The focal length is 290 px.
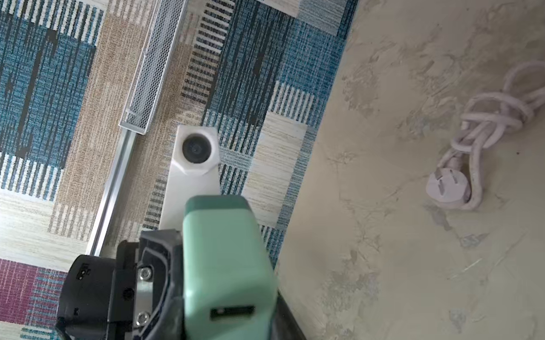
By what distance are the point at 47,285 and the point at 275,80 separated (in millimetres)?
671

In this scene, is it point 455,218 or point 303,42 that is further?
point 303,42

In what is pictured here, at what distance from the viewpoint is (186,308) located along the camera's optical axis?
7.8 cm

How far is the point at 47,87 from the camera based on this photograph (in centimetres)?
51.4

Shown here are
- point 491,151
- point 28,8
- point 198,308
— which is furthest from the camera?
point 28,8

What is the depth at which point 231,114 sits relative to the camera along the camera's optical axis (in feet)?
2.147

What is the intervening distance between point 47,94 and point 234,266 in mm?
650

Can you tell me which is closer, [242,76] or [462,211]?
[462,211]

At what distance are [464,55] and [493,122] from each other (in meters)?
0.119

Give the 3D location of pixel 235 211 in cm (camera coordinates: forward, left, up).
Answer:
(9.6, 1.3, -1.3)

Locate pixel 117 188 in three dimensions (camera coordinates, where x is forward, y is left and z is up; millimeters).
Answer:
(573, 332, -37)

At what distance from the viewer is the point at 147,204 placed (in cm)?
62.8

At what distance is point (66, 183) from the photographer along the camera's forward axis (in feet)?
1.829

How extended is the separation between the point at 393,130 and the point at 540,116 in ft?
0.547

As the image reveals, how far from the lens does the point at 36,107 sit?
1.684ft

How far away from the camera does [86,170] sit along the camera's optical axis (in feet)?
1.859

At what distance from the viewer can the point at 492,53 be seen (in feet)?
1.121

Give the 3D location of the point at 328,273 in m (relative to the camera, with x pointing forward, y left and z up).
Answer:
(0.496, -0.084, -0.154)

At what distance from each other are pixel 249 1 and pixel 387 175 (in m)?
0.459

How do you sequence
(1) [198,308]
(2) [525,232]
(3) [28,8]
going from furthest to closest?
(3) [28,8]
(2) [525,232]
(1) [198,308]

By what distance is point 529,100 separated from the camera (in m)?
0.285

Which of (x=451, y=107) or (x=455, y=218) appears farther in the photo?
(x=451, y=107)

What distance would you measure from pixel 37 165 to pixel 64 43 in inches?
9.68
